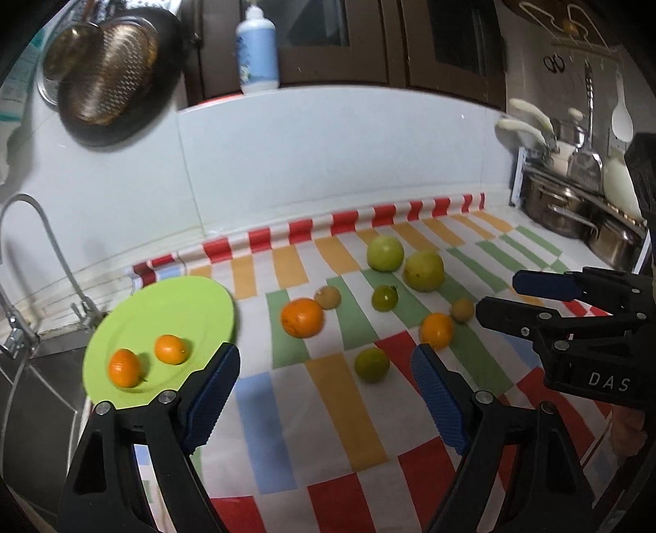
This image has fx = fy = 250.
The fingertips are 8.8 cm off the work surface.
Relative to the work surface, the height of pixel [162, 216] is 9.4 cm.
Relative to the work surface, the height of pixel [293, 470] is 0.0 cm.
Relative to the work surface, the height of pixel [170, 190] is 13.0 cm.
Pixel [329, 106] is 21.2 cm above the work surface.
